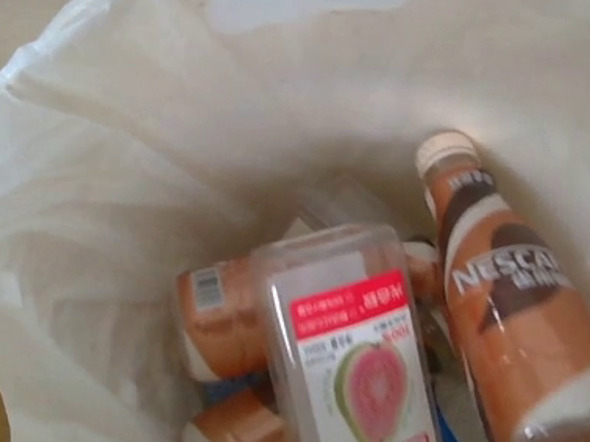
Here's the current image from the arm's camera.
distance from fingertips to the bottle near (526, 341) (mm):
167
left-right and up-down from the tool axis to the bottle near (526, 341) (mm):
82 right, 86 down
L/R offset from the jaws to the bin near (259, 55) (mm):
26 left
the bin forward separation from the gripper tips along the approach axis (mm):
218
